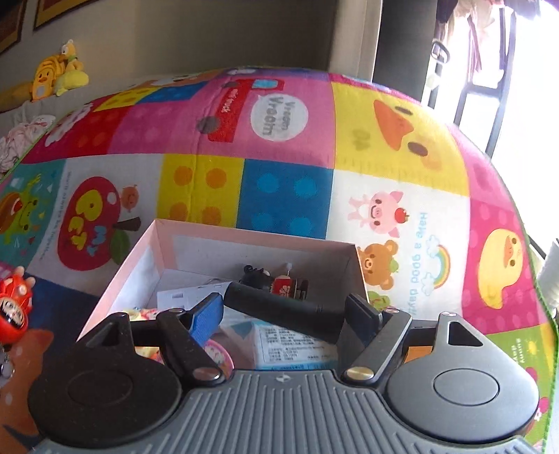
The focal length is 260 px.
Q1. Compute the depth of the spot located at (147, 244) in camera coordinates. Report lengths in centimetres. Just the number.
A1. 21.6

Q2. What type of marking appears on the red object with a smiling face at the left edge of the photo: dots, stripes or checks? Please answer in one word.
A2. Dots

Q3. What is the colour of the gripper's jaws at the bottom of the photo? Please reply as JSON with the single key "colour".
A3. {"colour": "black"}

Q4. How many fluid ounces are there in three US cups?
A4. There are 24 US fluid ounces in three US cups.

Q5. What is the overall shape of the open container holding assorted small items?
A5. Rectangular, like a box

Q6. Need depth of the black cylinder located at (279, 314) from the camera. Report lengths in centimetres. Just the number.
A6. 12.6

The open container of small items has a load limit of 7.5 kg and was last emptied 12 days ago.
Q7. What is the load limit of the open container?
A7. 7.5 kg

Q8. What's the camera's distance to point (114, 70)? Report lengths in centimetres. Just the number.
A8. 84.1

